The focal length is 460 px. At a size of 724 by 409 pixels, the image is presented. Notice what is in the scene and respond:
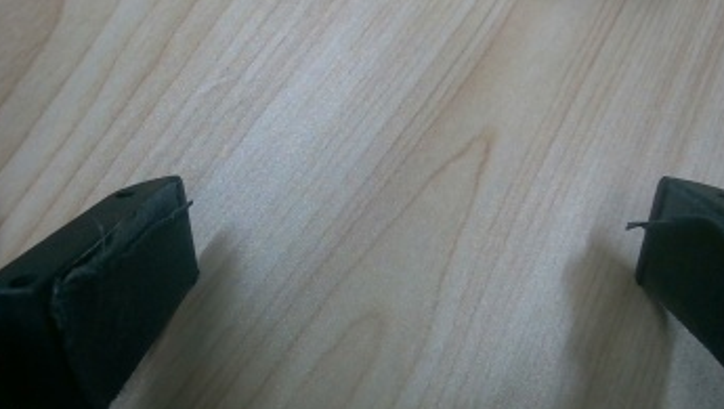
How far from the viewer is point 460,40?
0.117m

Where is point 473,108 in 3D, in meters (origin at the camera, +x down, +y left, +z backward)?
(-0.024, -0.027, -0.110)

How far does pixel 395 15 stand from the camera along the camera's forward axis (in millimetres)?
121

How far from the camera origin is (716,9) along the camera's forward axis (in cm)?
12.0

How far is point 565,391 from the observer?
0.085 m

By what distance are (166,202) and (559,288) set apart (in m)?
0.078

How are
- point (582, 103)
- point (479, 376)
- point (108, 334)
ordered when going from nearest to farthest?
1. point (108, 334)
2. point (479, 376)
3. point (582, 103)

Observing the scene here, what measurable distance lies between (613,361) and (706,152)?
0.057 m

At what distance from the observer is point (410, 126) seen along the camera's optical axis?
10.8 cm

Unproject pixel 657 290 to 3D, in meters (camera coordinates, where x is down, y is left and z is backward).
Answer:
(0.016, -0.054, -0.080)

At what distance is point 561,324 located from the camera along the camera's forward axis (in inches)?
3.54

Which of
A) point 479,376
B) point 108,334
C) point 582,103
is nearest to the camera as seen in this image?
point 108,334

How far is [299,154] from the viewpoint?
106 mm

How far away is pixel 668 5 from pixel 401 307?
11.2 cm

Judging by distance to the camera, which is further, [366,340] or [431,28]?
[431,28]

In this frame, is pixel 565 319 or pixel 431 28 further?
pixel 431 28

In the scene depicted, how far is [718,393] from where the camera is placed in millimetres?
84

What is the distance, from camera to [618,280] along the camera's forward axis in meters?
0.093

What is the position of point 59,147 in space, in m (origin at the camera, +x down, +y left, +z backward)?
(-0.013, 0.071, -0.109)

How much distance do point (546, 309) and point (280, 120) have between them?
0.073 m

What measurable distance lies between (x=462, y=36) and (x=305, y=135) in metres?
0.050

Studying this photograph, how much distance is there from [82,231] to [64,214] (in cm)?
4.4

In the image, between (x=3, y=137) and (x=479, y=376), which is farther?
(x=3, y=137)
